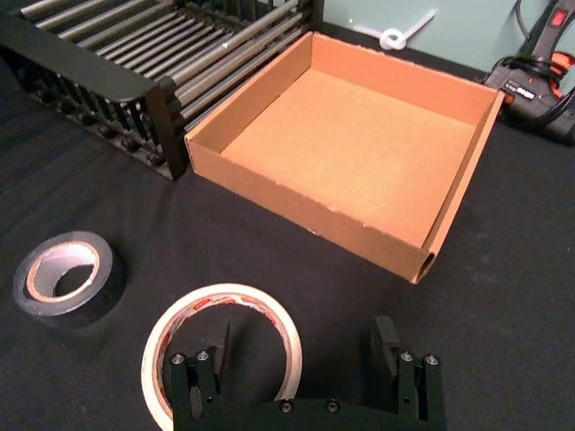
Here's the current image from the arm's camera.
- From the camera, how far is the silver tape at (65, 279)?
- 9.4 inches.
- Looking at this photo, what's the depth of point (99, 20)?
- 15.0 inches.
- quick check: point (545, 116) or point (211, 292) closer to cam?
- Point (211, 292).
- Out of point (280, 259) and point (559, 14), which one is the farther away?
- Point (559, 14).
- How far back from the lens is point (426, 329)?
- 8.7 inches.
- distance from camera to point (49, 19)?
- 13.5 inches.
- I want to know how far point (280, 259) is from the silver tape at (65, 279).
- 5.8 inches.
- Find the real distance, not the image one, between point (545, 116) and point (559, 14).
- 3.3 inches.
